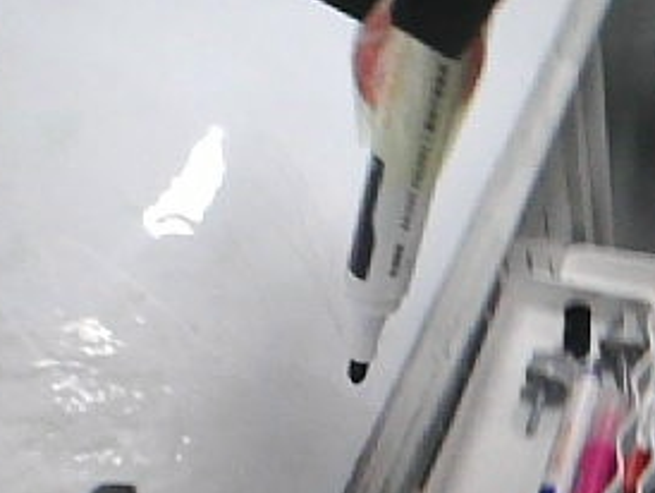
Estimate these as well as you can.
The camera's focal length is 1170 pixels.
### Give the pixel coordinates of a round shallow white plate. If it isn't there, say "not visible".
not visible

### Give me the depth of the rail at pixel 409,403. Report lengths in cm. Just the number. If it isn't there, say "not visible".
40.5

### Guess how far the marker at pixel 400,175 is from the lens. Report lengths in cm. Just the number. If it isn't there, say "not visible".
23.3

